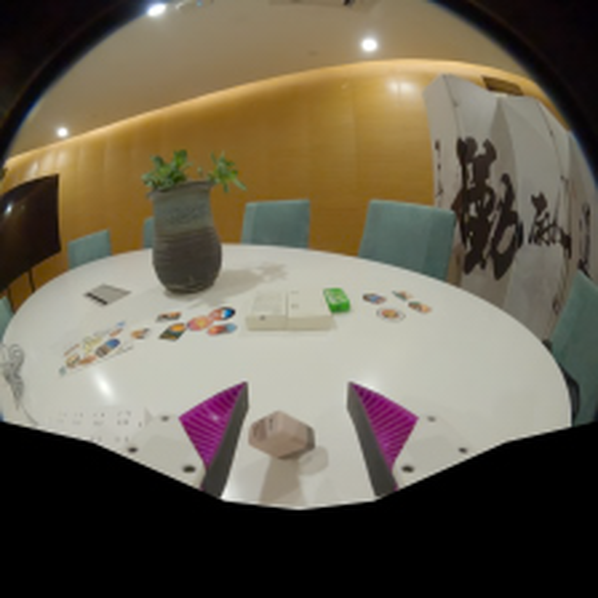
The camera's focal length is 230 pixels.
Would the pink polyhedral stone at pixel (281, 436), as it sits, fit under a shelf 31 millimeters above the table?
no

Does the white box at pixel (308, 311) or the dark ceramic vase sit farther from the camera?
That would be the dark ceramic vase.

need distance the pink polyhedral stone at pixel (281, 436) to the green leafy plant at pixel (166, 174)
It comes to 556 millimeters.

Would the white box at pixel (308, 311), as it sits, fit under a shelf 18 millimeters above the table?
no

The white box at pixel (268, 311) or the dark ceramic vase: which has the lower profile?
It's the white box.

